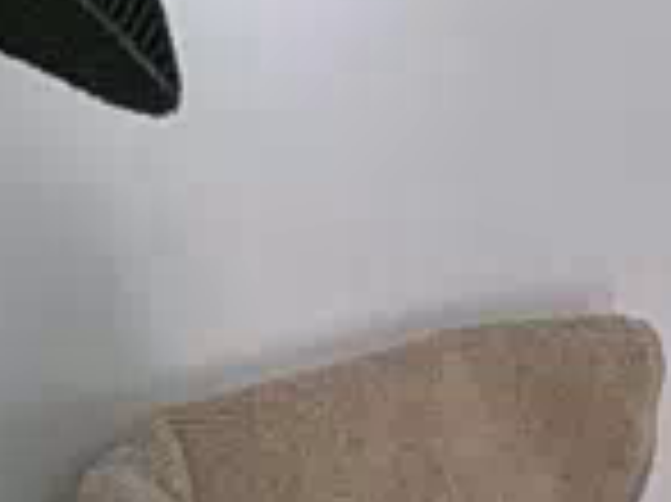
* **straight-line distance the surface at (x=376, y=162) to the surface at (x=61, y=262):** 12.4 cm
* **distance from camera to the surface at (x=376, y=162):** 38.8 cm
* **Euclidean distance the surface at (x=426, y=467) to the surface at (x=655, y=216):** 20.2 cm
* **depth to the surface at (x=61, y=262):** 31.6 cm
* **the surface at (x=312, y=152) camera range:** 37.2 cm
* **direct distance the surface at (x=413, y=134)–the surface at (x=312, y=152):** 4.8 cm
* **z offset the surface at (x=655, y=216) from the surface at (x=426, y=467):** 12.5 cm
